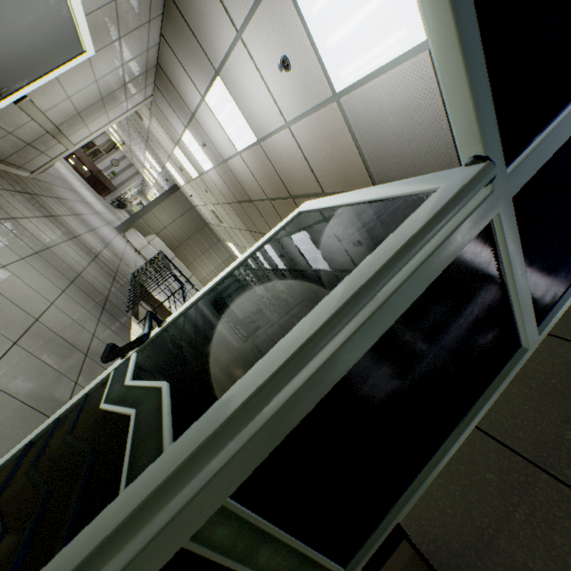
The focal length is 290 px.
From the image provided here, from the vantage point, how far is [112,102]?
18.3 feet

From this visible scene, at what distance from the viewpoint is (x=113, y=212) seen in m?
18.4

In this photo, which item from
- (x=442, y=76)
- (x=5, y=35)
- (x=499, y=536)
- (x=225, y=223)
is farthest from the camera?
(x=225, y=223)

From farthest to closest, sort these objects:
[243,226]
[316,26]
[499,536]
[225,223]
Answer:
1. [225,223]
2. [243,226]
3. [316,26]
4. [499,536]

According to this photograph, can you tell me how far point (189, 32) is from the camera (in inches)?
149

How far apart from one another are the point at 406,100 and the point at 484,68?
6.03 ft

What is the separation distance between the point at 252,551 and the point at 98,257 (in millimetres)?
6615

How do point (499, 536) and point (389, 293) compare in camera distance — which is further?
point (499, 536)

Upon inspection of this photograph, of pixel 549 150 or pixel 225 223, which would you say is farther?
pixel 225 223

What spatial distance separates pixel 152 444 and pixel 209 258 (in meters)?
14.3

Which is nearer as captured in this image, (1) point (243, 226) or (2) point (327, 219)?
(2) point (327, 219)

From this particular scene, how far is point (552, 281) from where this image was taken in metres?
1.12

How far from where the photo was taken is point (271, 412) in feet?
2.05

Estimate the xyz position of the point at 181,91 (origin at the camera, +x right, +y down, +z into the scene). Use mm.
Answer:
(-1933, -3608, 5309)

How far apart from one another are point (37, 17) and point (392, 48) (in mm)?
3213

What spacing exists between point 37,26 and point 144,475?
4143 mm

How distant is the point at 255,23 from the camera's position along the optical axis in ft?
9.19

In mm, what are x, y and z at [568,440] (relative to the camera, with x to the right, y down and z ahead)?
(879, 481, 886)

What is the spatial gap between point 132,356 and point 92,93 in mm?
5470

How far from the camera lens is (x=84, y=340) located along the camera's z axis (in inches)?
112

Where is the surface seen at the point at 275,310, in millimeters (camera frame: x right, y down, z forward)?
(-30, 72, 838)

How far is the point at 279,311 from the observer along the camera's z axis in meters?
0.81

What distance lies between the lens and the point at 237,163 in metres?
5.67
